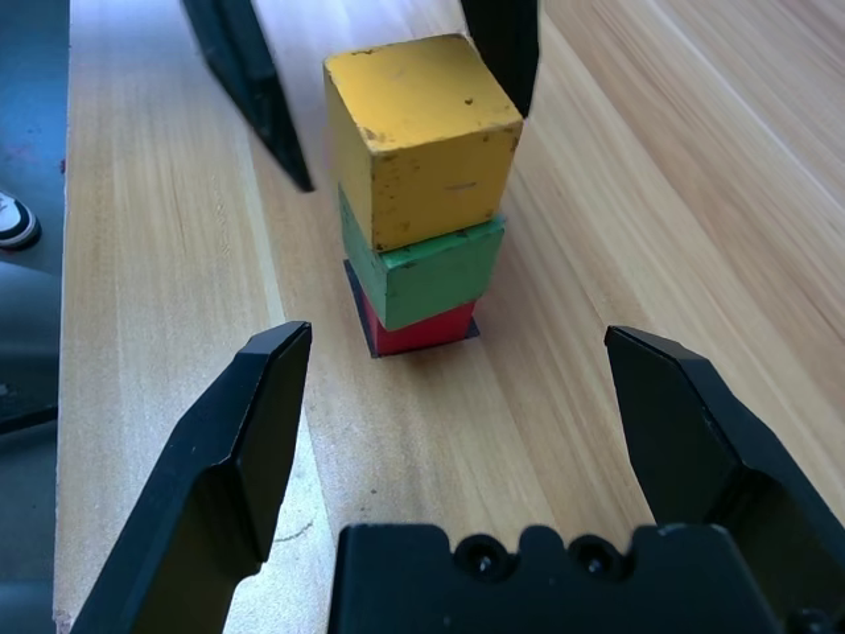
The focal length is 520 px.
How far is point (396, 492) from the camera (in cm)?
19.4
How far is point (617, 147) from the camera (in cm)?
30.0
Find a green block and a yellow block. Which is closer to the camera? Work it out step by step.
Green block: at (420, 280), depth ≈ 16.3 cm
Yellow block: at (424, 124), depth ≈ 12.3 cm
Compare the depths: 12.3 < 16.3
Closer to the camera: yellow block
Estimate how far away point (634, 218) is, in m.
0.27
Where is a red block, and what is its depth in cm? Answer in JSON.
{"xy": [446, 326], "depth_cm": 21.5}
